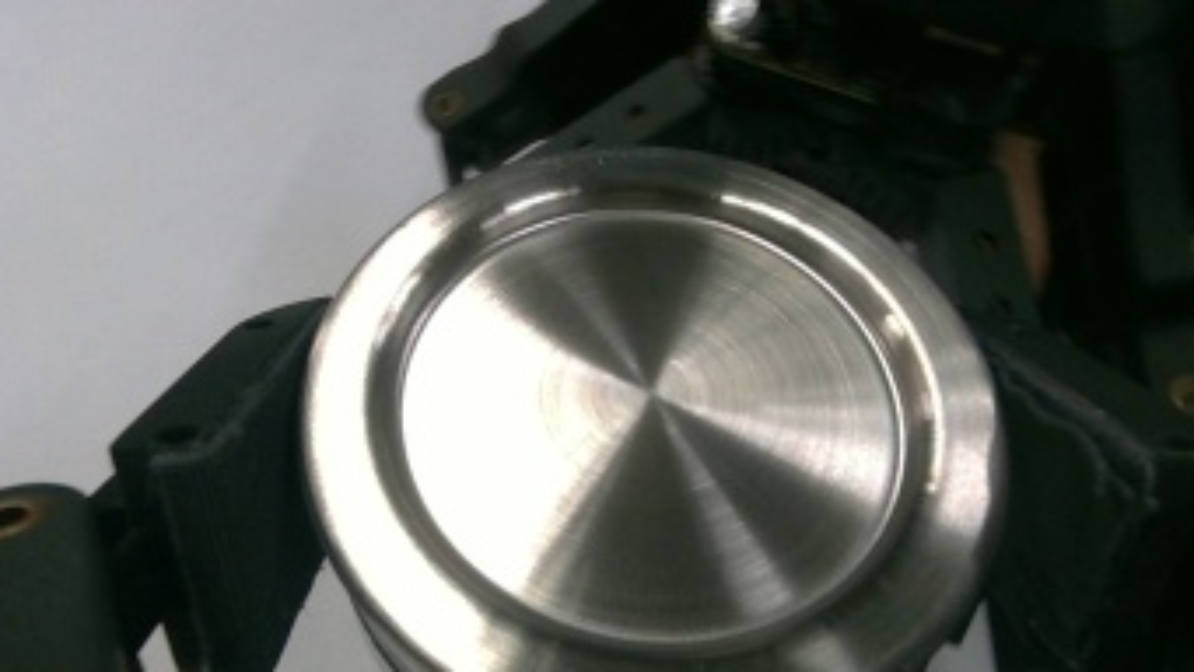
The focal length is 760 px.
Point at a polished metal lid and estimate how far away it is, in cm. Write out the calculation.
Location: (653, 449)
Edges: (357, 604), (949, 308)
Size in pixels = sqrt((949 - 357)**2 + (604 - 308)**2) = 662 px
True size ~ 7.2 cm
Depth = focal length * true size / size in pixels = 760 * 7.2 / 662 = 8.3 cm
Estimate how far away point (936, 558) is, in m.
0.075
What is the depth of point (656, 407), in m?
0.082
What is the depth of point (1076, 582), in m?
0.078
